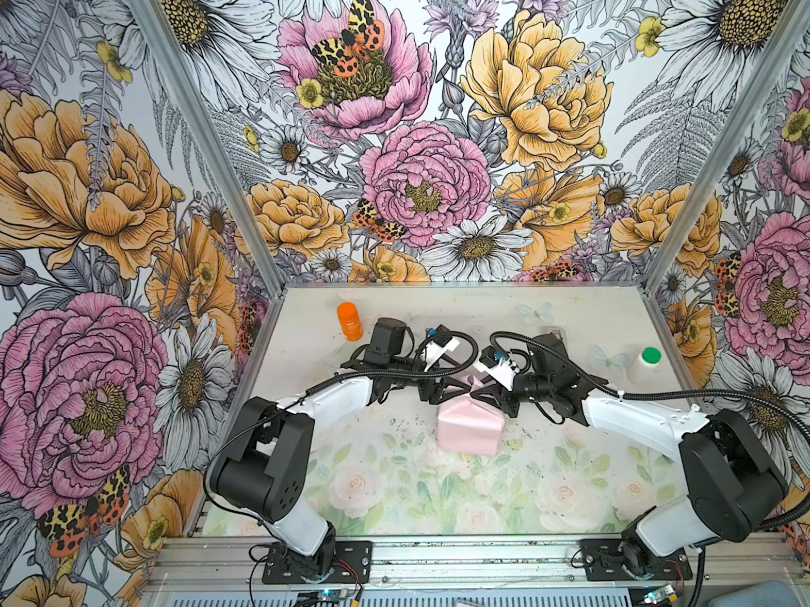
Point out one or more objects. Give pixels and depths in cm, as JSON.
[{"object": "white slotted cable duct", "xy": [506, 603], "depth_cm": 71.3}, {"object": "orange tube bottle", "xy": [349, 318], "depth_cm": 105.1}, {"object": "aluminium front rail", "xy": [483, 561], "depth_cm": 76.5}, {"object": "blue-grey cloth pad", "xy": [774, 597], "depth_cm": 68.7}]
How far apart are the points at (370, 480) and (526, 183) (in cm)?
82.2
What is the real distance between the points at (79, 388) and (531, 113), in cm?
100.0
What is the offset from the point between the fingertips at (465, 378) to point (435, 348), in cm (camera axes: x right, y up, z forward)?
-6.1, 6.9, -8.1
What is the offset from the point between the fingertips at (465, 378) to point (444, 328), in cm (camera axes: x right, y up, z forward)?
-4.2, 10.8, -7.3
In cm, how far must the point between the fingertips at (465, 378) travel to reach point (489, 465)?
21.3
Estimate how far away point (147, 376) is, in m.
0.741
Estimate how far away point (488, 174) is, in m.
1.012
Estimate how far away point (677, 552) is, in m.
0.755
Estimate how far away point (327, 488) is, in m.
0.844
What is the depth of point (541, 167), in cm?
100.0
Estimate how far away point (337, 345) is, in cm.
109.9
